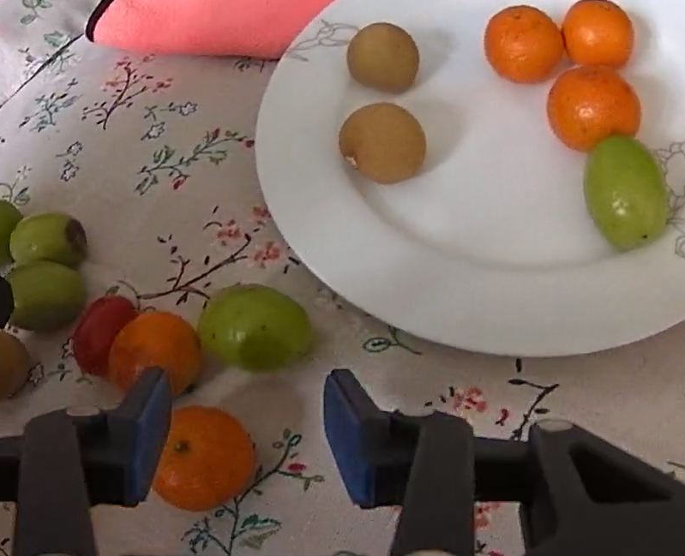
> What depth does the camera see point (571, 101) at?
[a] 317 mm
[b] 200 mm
[b]
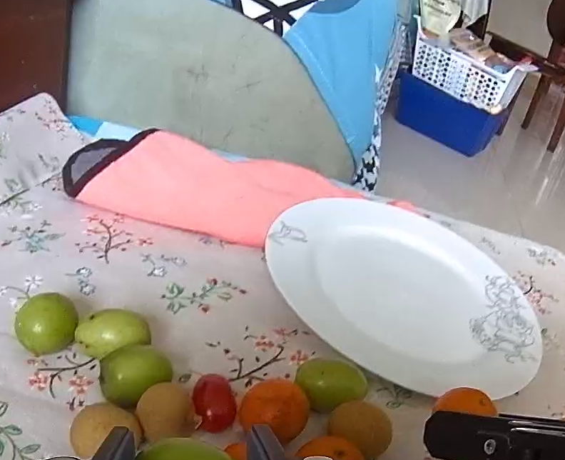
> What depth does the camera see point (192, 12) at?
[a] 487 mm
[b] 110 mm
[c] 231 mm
[a]
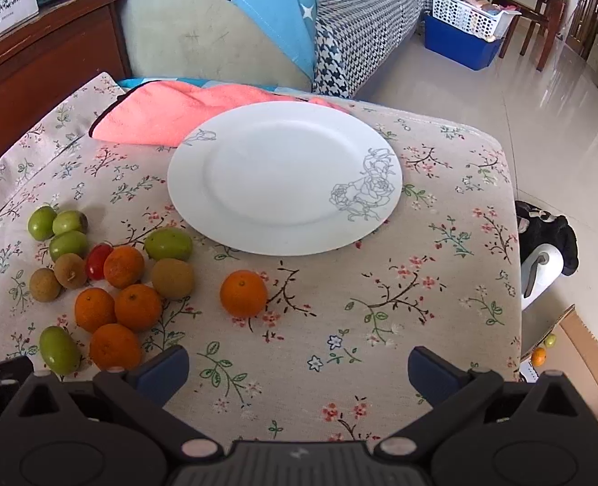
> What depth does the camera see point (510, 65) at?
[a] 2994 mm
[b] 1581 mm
[b]
